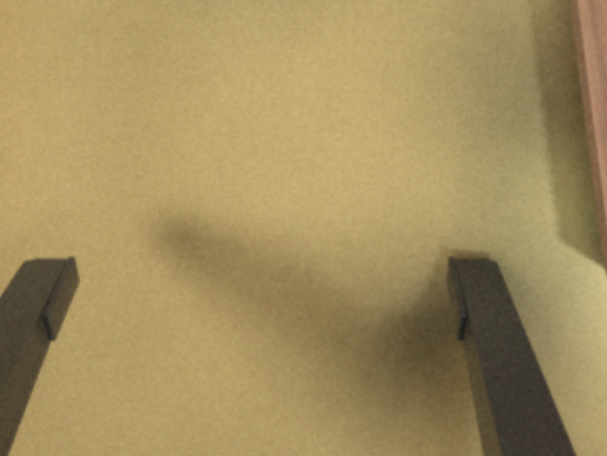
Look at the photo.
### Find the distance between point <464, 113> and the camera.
5.4 inches

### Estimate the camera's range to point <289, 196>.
5.9 inches

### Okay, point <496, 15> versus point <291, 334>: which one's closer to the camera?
Point <496, 15>

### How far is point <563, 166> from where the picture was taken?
5.3 inches

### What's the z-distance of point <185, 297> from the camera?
6.3 inches

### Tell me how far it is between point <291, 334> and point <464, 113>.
2.1 inches

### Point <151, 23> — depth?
5.9 inches

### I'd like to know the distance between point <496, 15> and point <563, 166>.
1.1 inches

